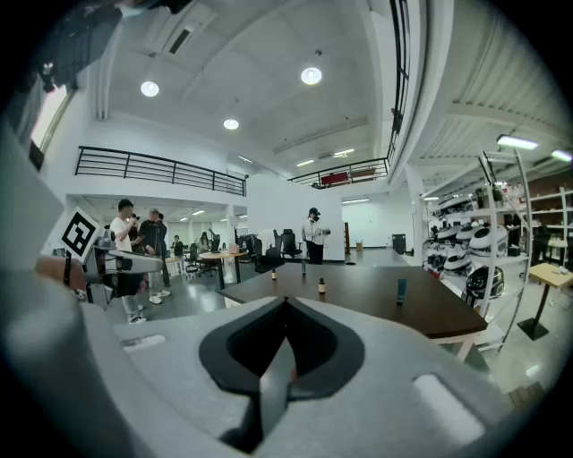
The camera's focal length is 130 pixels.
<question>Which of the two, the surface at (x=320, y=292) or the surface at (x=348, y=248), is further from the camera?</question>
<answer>the surface at (x=348, y=248)</answer>
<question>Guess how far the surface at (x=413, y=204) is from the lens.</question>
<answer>about 215 centimetres</answer>
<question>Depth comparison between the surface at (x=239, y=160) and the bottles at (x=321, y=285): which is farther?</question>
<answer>the surface at (x=239, y=160)</answer>
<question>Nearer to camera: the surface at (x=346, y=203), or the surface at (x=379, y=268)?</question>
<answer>the surface at (x=379, y=268)</answer>
